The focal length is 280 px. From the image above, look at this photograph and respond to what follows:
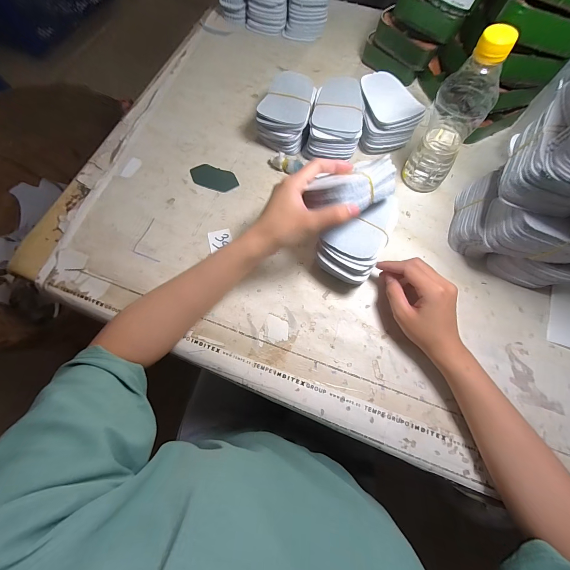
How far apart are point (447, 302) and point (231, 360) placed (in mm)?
259

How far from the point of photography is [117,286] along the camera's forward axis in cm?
38.4

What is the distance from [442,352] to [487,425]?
0.079 metres

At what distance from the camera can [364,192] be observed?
29.0 centimetres

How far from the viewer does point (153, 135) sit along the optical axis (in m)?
0.457

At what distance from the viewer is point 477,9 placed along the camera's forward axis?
405mm

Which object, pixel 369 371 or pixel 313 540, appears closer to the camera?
pixel 313 540

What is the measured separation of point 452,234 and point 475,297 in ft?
0.300

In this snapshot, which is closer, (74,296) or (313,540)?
(313,540)

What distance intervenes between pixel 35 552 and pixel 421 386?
35.0 cm

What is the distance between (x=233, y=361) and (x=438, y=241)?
32.7 centimetres

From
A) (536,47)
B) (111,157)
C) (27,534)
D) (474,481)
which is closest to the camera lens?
(27,534)

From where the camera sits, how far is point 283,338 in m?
0.360

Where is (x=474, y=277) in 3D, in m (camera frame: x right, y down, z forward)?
(0.257, -0.010, 0.379)

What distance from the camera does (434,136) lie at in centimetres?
37.5

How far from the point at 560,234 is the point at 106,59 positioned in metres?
2.280

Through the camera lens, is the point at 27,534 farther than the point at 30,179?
No

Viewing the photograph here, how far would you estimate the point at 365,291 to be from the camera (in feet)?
1.237

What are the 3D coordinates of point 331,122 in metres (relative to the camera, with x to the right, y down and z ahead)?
(0.067, -0.234, 0.405)

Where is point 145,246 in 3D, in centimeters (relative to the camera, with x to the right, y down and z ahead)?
(-19.7, -5.5, 40.0)

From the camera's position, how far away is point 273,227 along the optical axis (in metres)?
0.289

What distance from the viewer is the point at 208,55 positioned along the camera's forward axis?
51.3cm

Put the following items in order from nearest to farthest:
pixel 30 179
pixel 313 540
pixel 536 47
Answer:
1. pixel 313 540
2. pixel 536 47
3. pixel 30 179
